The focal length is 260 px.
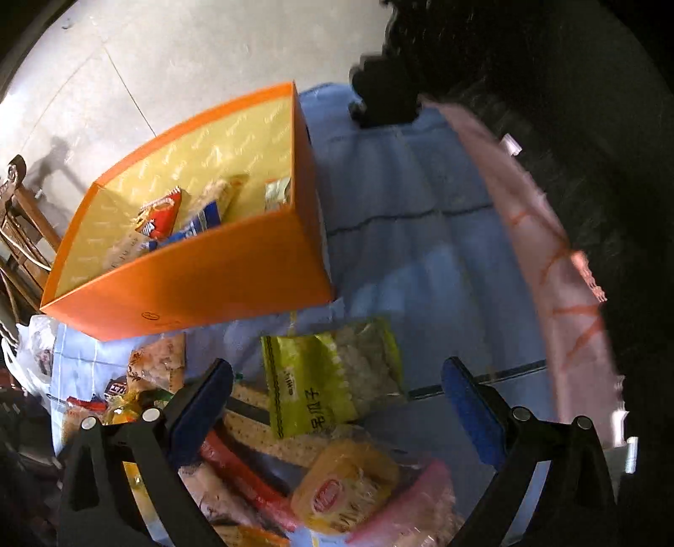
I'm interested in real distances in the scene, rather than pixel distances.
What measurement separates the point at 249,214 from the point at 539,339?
0.989 feet

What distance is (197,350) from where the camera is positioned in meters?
0.20

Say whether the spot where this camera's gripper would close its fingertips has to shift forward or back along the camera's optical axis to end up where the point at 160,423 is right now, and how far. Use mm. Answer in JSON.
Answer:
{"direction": "back", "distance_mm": 73}

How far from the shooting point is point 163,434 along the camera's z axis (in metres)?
0.06

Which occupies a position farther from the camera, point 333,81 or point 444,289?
point 333,81

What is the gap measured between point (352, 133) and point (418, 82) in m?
0.12

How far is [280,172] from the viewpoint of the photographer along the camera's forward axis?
286 mm

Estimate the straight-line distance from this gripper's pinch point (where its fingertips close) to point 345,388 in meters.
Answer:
0.04

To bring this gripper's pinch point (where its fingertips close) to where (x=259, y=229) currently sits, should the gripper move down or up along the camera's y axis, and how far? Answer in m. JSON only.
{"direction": "up", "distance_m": 0.064}

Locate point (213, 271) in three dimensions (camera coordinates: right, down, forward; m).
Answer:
(-0.073, -0.009, 0.141)

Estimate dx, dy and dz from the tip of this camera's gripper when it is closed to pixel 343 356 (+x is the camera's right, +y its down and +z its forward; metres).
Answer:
(0.003, 0.009, 0.037)

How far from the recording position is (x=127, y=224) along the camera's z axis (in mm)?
303

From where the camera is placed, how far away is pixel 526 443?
0.154 ft

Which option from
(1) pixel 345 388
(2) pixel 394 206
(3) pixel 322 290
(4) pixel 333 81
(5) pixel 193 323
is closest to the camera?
(1) pixel 345 388

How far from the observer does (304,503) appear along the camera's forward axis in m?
0.11

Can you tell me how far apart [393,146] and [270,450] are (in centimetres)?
33.8

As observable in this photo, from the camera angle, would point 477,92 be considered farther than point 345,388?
Yes

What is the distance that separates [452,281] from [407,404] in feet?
0.33

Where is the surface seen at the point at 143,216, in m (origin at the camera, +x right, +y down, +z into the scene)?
(-0.269, -0.097, 0.277)

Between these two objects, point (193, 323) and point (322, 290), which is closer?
point (322, 290)

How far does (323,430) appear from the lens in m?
0.14

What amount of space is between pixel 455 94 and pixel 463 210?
185mm

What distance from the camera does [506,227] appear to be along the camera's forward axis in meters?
0.21

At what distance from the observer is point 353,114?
30.0 cm

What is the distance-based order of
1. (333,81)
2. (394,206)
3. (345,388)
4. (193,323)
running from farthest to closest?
(333,81), (394,206), (193,323), (345,388)

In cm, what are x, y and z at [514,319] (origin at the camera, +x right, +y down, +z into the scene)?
(14.1, 2.7, 16.9)

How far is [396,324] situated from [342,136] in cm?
26.1
